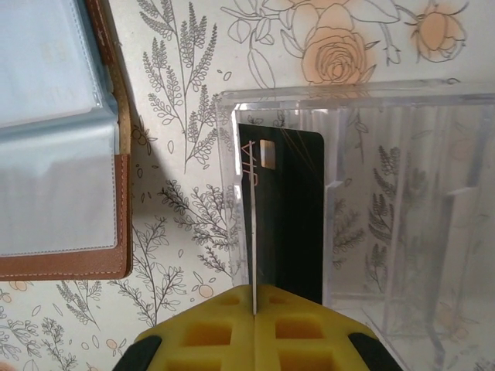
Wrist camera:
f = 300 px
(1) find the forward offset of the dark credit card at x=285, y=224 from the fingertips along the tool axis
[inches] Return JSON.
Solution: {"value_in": 1.1}
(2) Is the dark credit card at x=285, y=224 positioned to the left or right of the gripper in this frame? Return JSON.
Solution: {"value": "right"}
